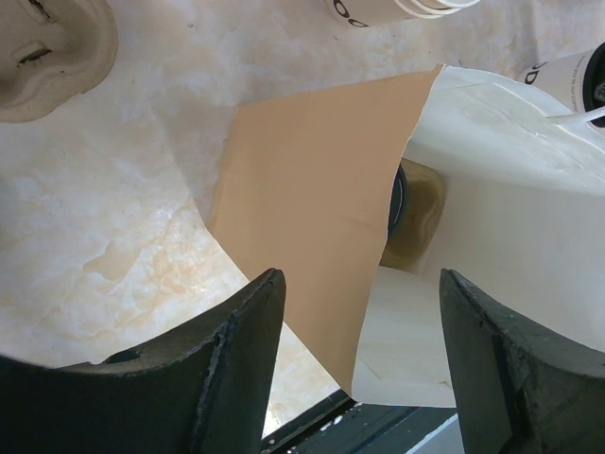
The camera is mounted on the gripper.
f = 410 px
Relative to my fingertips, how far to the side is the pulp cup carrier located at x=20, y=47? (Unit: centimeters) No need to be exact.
Looks like 22 centimeters left.
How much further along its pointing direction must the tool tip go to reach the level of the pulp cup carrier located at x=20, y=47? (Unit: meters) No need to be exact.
About 0.17 meters, forward only.
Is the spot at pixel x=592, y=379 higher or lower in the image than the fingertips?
In the image, the spot at pixel x=592, y=379 appears lower than the fingertips.
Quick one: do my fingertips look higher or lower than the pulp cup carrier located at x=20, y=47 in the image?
In the image, the fingertips appear lower than the pulp cup carrier located at x=20, y=47.
